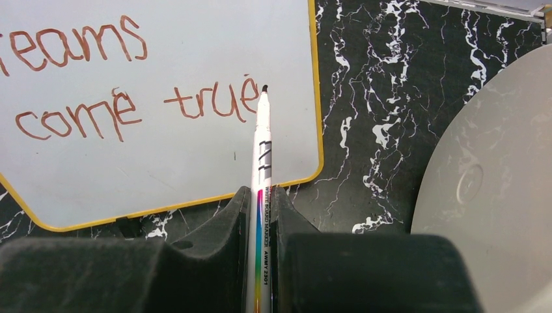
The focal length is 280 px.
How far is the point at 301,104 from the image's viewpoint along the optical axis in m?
0.303

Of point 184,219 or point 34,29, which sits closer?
point 34,29

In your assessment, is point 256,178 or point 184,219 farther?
point 184,219

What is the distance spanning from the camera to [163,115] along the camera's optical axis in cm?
28.6

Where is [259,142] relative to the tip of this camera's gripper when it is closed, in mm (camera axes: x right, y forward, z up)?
(-1, 0, 27)

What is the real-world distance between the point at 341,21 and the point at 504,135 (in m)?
0.356

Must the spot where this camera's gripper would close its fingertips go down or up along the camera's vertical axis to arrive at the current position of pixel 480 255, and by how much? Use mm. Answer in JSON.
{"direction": "down", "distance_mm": 51}

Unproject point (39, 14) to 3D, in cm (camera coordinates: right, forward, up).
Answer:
(-19.4, 22.8, 11.8)

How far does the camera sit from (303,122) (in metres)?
0.315

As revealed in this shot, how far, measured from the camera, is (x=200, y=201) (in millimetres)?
349

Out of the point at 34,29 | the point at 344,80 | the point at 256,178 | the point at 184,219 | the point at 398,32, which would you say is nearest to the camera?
the point at 256,178

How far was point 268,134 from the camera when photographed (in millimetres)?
154

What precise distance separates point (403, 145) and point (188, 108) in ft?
0.972

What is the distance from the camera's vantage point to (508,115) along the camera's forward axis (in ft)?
0.732

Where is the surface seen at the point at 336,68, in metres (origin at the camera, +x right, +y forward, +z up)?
(0.097, 0.453, 0.146)

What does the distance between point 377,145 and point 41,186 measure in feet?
1.361

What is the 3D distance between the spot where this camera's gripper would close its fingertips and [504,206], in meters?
0.171

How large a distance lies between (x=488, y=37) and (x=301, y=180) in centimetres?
42.0

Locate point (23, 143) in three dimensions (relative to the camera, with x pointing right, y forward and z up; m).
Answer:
(-0.253, 0.278, 0.016)

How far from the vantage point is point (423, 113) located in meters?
0.421

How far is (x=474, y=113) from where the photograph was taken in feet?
0.918

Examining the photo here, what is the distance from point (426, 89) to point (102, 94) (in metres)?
0.437

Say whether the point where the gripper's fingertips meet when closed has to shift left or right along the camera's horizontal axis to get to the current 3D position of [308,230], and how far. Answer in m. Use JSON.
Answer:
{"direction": "right", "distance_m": 0.018}

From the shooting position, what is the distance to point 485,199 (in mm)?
217

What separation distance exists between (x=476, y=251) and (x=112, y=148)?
342 mm

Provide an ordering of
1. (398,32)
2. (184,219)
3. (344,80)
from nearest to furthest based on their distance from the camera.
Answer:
(184,219) → (344,80) → (398,32)
